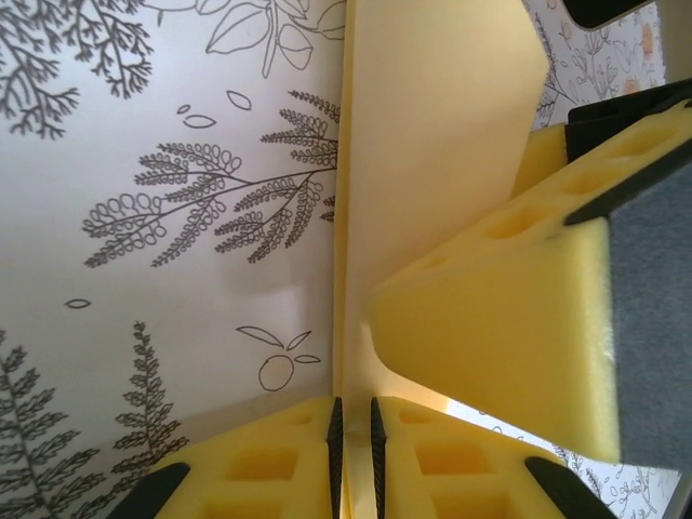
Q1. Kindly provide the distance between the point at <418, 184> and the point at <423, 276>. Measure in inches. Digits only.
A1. 1.3

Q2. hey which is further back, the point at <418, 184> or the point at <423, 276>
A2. point at <418, 184>

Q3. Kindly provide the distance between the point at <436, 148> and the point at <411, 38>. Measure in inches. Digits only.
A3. 0.9

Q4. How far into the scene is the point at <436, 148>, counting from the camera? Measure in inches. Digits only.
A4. 3.7

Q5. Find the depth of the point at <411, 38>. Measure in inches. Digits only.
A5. 3.5

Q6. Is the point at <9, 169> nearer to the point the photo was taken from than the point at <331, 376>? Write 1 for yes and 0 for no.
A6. 1

